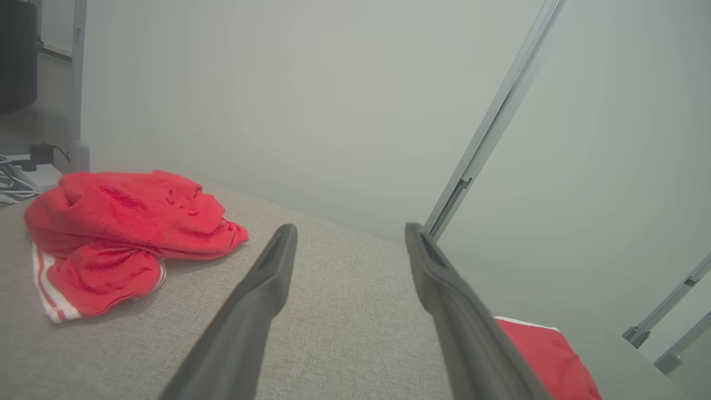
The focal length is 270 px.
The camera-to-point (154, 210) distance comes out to 24.4 centimetres.
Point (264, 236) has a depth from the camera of 36.7 centimetres.
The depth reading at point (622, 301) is 93.5 centimetres.
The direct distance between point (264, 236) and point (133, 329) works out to 17.8 centimetres.
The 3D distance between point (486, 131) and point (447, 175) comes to 15.1 centimetres.
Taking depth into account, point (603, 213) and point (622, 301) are 39.7 centimetres apart.
